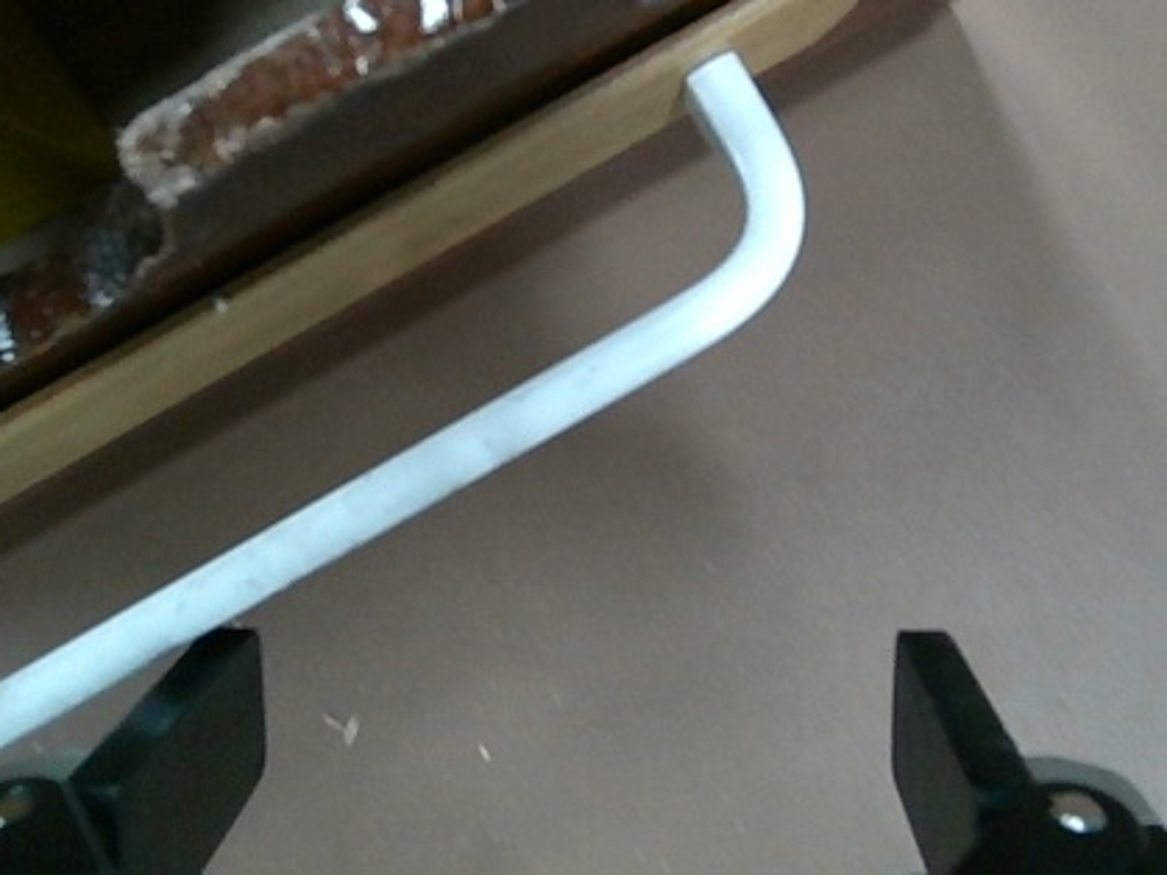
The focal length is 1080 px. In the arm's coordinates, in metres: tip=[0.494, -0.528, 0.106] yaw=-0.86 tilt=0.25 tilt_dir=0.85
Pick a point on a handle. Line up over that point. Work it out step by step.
Handle: pixel (736, 121)
Spot straight below the gripper: (623, 592)
Gap right in the picture ~ 0.026 m
Gap up in the picture ~ 0.078 m
Picture right, in the arm's axes = (cos(yaw), sin(yaw)) = (cos(-0.86), sin(-0.86)) = (0.652, -0.758)
Picture up, in the arm's axes = (-sin(yaw), cos(yaw)) = (0.758, 0.652)
Move = gap right * picture right + gap up * picture up = 0.026 * (0.652, -0.758) + 0.078 * (0.758, 0.652) = (0.076, 0.031) m
Target = tip + move = (0.494, -0.528) + (0.076, 0.031) = (0.570, -0.497) m
Distance to move = sqrt(0.076**2 + 0.031**2) = 0.082 m
Lined up to begin with (within 0.02 m)? 0.082 >= 0.02, so no
